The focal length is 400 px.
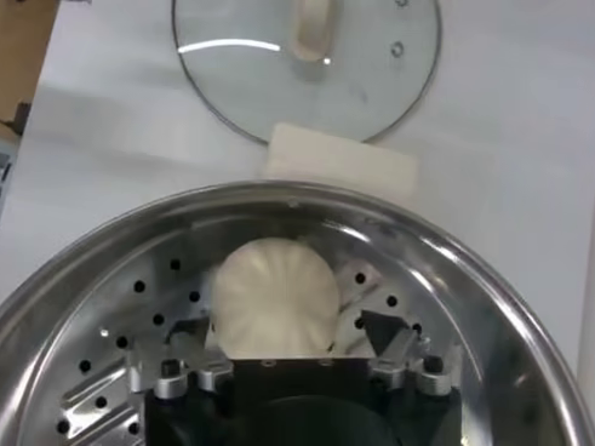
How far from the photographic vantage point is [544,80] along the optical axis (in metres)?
0.453

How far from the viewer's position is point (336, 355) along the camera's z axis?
0.834 ft

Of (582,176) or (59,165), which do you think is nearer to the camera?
(59,165)

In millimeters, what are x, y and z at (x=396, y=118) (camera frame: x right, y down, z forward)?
(101, -107, 419)

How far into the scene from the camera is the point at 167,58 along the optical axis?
40.8 cm

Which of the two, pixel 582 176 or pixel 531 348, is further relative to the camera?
pixel 582 176

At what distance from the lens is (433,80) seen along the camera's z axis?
1.424 feet

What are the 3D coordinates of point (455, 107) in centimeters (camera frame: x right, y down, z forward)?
(16.6, -12.2, 43.6)

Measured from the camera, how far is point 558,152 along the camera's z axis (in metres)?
0.445

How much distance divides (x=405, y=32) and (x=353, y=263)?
29.7 centimetres

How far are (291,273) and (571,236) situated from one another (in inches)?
14.43

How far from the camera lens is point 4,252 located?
366 mm

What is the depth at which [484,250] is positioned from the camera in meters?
0.421

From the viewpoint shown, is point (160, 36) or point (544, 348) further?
point (160, 36)

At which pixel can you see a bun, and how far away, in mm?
(275, 295), 203 mm

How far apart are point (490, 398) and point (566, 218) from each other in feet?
0.984

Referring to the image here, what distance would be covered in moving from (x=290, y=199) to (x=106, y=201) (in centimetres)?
27.2

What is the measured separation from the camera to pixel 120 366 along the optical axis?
0.239m
